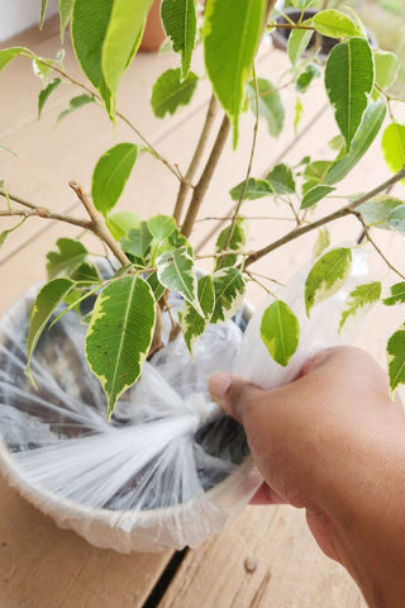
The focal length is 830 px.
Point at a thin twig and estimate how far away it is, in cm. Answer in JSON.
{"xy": [248, 169], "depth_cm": 43.0}
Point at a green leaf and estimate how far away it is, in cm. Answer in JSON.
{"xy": [120, 335], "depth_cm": 39.6}
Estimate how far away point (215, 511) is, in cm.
49.8
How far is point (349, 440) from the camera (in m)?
0.45
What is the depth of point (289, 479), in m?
0.46
